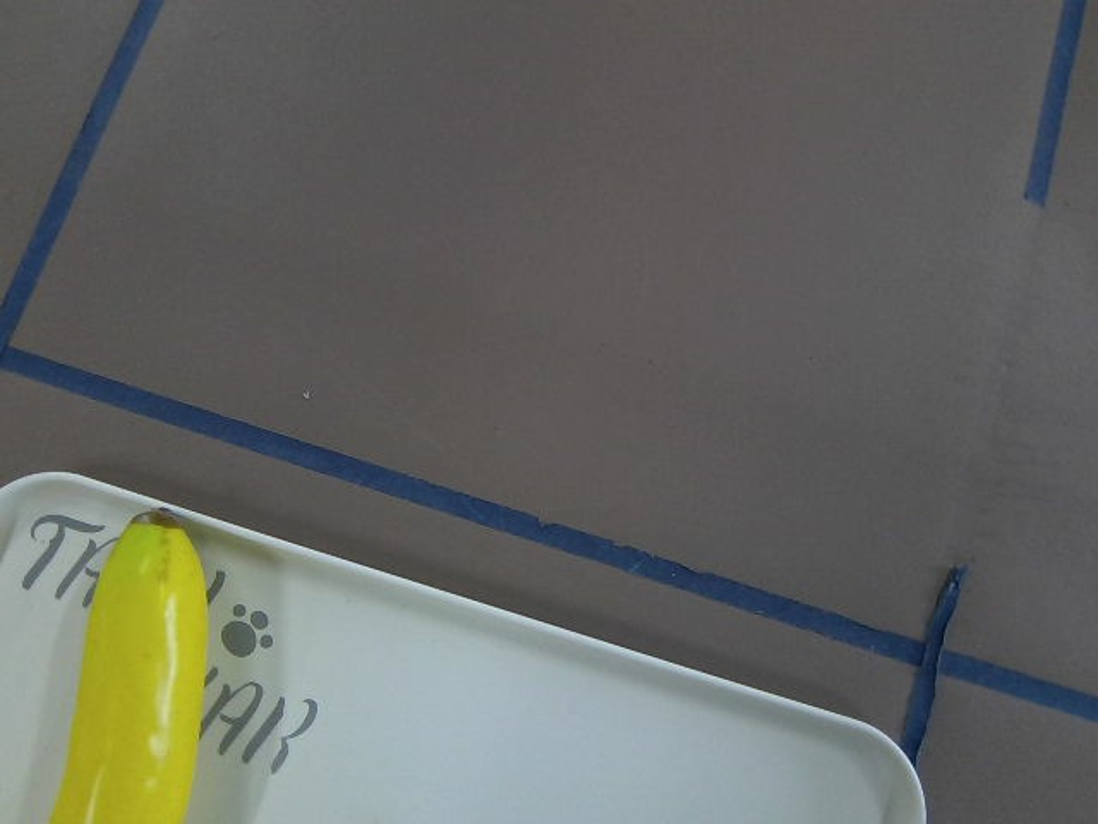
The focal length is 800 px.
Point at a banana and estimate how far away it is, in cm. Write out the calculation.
Location: (143, 673)
Edge pixels: (82, 661), (203, 684)
Size in the image = sqrt((203 - 82)^2 + (684 - 661)^2) = 123 px
True size ≈ 4.1 cm
Depth = focal length * true size / size in the image = 800 * 4.1 / 123 = 26.7 cm
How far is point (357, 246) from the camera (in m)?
0.34
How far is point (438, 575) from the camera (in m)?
0.32
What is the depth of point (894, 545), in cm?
32.9
